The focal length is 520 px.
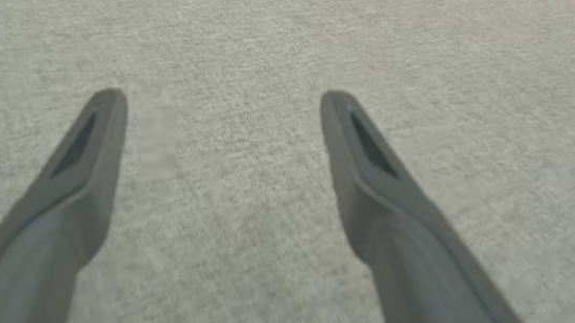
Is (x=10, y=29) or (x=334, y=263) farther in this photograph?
(x=10, y=29)

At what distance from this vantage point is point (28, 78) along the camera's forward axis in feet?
0.455

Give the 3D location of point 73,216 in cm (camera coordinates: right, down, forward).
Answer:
(-3.2, 0.8, 7.8)

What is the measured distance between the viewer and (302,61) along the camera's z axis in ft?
0.586

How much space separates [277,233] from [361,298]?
0.022 m

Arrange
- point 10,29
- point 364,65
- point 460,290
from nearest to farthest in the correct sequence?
point 460,290
point 10,29
point 364,65

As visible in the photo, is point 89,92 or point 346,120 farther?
point 89,92

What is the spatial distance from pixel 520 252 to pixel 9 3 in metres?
0.173

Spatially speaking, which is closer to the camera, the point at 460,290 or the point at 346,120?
the point at 460,290

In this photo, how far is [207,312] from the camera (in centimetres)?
10.7

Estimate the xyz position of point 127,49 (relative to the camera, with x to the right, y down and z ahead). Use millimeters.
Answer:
(-51, -36, 160)

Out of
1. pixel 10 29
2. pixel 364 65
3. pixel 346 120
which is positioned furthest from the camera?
pixel 364 65

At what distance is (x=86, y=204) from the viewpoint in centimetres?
8.0

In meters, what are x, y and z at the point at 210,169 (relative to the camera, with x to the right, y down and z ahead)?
(-0.019, 0.002, 0.132)

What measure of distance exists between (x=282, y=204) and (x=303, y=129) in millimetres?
30

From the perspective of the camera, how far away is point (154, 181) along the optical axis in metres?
0.125

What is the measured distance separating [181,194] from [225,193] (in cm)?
1.1

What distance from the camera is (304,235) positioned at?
0.127m

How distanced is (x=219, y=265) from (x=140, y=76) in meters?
0.066

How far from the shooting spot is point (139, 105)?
0.469 ft

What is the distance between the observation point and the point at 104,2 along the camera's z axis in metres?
0.179

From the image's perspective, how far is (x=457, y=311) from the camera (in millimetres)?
67

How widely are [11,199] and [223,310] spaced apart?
52 mm
